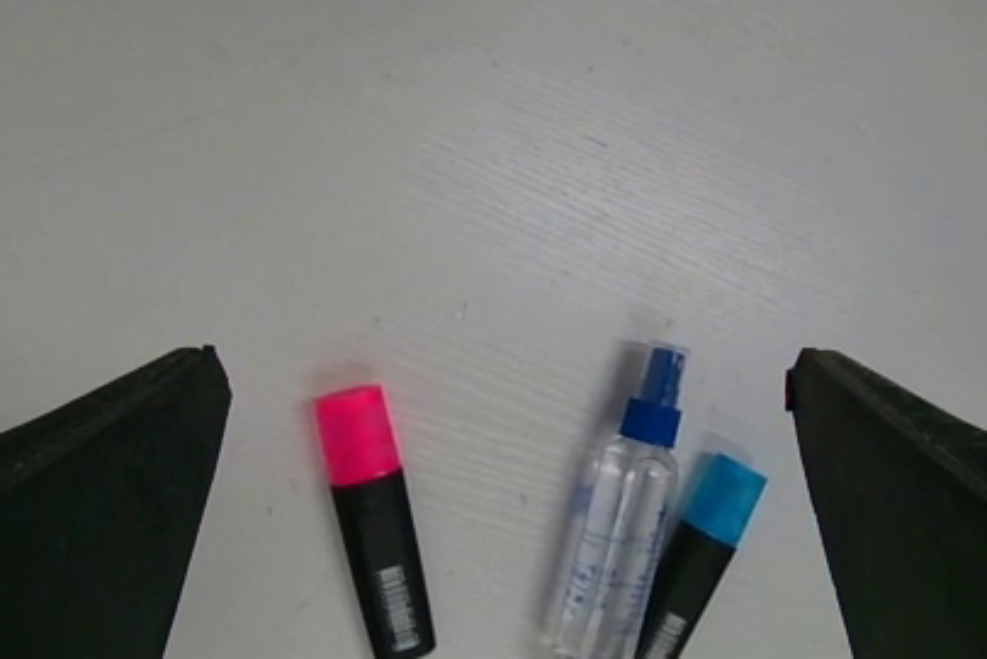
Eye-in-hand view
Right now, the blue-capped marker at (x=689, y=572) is 272 mm from the gripper tips.
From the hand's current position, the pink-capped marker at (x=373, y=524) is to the left.
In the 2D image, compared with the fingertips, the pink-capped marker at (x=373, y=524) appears lower.
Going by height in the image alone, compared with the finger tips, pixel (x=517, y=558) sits lower.
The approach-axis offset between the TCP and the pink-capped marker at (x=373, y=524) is 65 mm.
